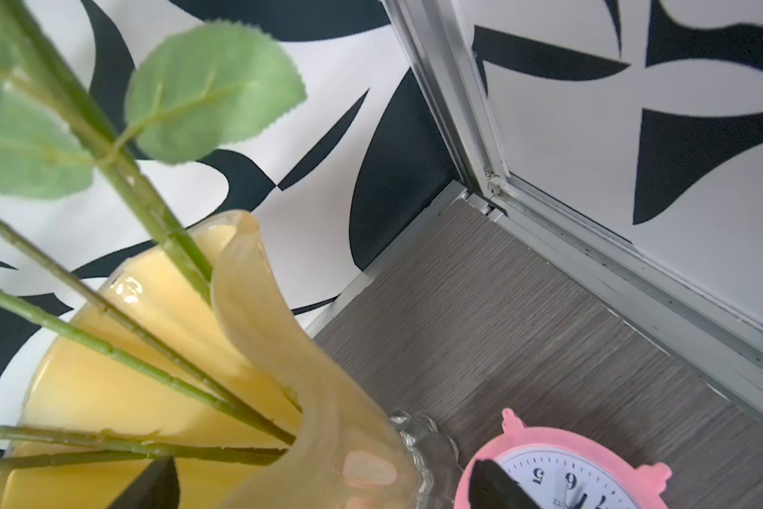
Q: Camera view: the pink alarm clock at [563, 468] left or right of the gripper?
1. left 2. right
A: 2
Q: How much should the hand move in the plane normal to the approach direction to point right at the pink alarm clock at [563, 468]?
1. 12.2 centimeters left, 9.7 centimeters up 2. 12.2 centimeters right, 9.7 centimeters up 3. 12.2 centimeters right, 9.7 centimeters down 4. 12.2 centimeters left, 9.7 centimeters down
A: 3
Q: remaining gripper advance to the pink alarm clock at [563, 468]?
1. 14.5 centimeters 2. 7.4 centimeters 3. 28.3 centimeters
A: 2
